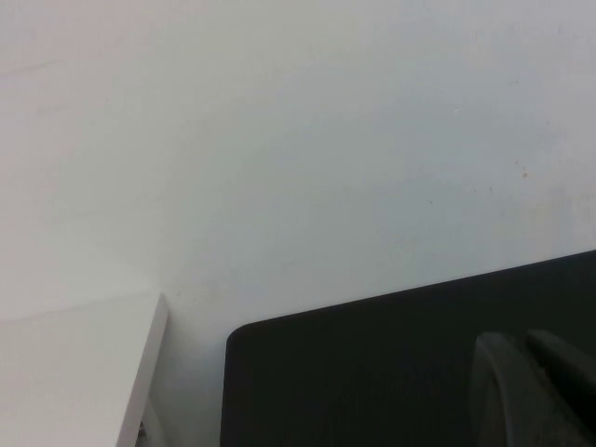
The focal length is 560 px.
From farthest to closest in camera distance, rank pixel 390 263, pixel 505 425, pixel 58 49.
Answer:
pixel 390 263 > pixel 58 49 > pixel 505 425

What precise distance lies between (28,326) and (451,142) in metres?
0.587

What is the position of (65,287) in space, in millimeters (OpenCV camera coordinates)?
(-300, 75, 731)

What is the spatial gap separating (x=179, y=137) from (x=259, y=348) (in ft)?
0.935

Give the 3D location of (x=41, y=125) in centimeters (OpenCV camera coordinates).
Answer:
(-28.7, -11.5, 63.3)

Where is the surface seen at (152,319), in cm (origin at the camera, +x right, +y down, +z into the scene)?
(-18.3, 11.3, 70.2)

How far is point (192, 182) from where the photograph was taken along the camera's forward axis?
0.677 meters

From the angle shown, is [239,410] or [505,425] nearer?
[505,425]

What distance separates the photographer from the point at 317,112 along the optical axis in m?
0.648

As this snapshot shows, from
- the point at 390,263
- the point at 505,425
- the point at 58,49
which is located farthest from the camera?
the point at 390,263

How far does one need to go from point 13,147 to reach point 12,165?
0.022 m

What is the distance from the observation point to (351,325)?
73.3cm

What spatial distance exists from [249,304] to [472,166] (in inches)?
13.39

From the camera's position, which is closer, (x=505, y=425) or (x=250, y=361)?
(x=505, y=425)

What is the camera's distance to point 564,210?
0.733 meters

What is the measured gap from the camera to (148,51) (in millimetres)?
605

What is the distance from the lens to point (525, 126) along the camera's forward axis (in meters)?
0.676

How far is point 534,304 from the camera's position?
692mm

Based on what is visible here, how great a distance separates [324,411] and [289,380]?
70 millimetres

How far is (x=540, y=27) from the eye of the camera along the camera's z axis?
624mm

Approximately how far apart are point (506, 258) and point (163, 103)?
18.87 inches

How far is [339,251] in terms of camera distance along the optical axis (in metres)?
0.738
